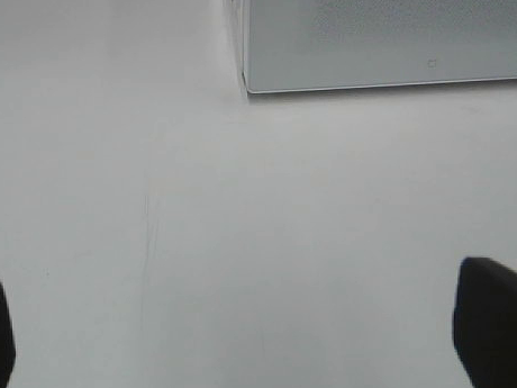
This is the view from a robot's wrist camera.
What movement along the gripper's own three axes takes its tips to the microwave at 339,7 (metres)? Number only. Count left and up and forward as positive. -0.095, 0.034, 0.396
